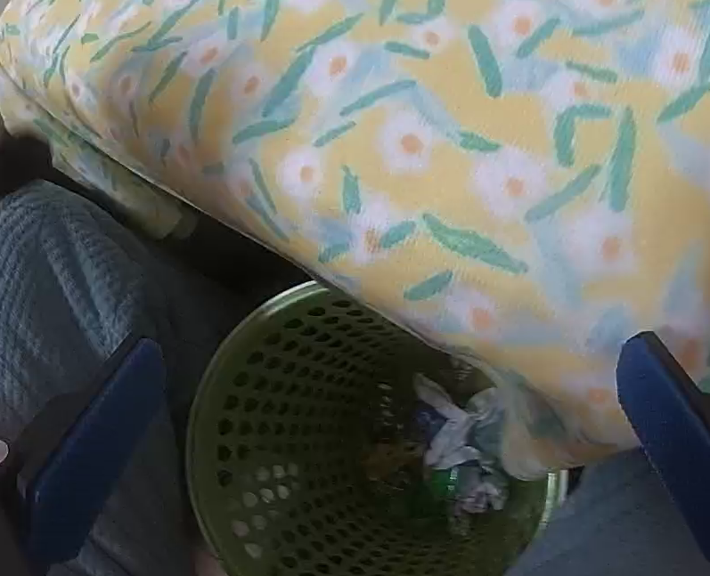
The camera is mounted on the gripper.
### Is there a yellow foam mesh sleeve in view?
No.

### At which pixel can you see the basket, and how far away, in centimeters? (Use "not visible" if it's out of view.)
(299, 452), 52.2 cm

